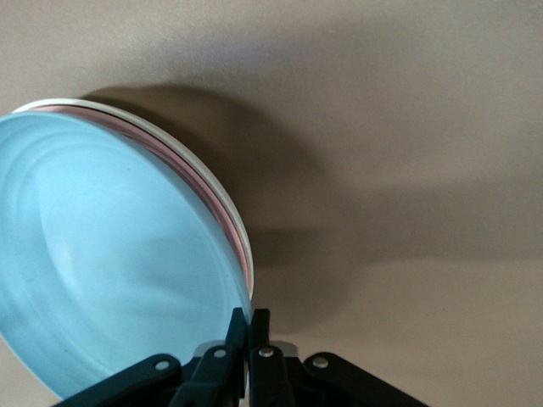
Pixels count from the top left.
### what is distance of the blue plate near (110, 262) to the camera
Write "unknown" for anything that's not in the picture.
approx. 197 mm

